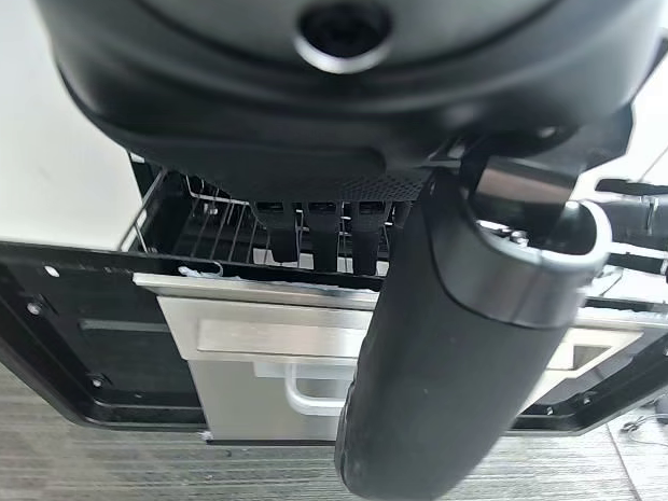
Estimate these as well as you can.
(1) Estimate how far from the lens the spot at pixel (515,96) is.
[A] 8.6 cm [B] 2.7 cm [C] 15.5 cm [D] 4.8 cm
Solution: D
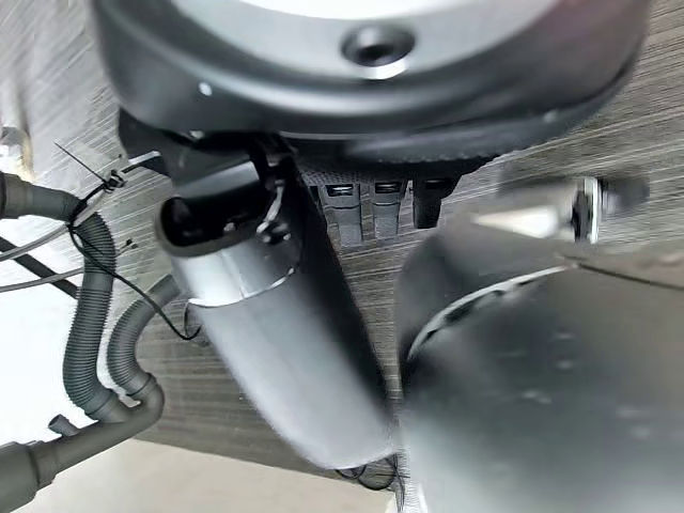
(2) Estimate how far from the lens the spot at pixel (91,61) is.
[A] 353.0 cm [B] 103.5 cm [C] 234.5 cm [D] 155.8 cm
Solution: B
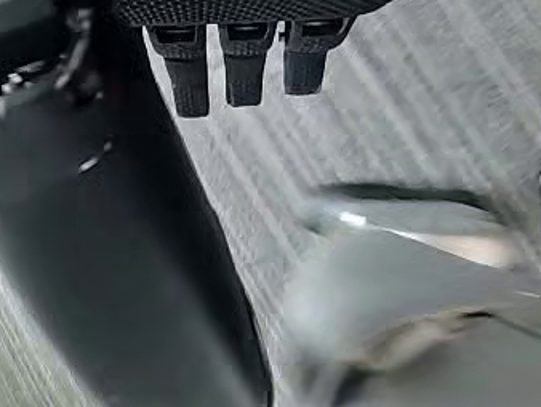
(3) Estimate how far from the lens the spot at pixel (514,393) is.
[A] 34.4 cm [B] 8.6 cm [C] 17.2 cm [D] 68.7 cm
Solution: C
